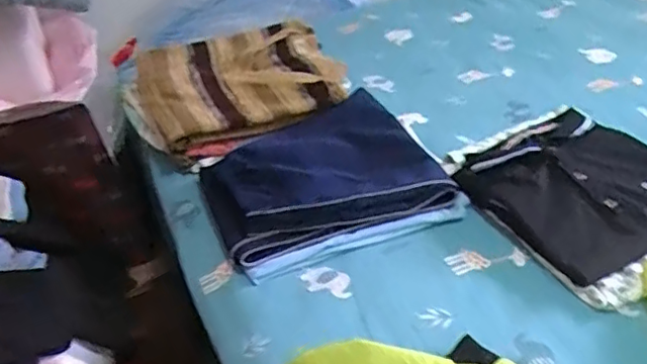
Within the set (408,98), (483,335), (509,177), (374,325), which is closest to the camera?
(483,335)

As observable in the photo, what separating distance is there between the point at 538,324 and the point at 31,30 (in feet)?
2.450

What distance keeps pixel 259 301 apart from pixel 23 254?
0.295 metres

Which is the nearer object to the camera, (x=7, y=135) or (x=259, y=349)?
(x=259, y=349)

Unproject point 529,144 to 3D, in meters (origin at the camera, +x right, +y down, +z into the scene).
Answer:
(0.275, -0.051, 0.805)

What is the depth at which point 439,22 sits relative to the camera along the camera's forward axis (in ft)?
3.802

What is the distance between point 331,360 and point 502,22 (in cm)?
83.2

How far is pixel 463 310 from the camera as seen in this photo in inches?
26.02

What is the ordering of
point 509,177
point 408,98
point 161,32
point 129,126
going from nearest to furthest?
1. point 509,177
2. point 129,126
3. point 408,98
4. point 161,32

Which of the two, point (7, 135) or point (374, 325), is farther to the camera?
point (7, 135)

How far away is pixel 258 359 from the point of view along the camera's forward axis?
2.119 ft

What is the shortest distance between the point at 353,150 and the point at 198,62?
0.306 metres

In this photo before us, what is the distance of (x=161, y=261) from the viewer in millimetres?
1070

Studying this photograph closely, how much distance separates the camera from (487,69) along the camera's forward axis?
104.4 cm

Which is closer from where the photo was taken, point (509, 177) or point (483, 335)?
point (483, 335)

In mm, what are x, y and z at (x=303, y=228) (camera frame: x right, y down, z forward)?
(-25, 57, 753)

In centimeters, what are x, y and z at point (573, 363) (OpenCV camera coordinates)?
(24.9, 18.1, 60.1)

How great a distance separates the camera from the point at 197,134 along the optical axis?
0.861m

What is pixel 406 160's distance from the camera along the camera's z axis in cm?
88.2

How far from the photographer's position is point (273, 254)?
2.425 feet

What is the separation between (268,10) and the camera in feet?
3.838

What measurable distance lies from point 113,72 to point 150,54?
0.710 ft

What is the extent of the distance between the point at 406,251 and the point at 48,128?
19.87 inches
